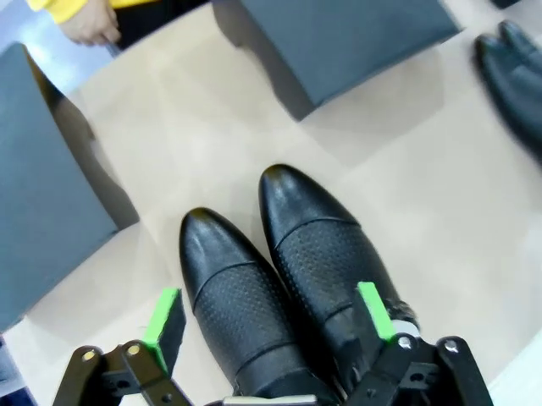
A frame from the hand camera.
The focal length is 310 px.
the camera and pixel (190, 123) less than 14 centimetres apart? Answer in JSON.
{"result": false}
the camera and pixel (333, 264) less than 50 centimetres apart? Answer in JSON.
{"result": true}
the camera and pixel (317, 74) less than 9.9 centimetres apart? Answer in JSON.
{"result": false}
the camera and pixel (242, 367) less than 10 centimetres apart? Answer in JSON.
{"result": false}
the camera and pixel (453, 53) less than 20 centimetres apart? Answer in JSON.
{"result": false}
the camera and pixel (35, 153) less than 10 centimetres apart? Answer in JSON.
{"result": false}
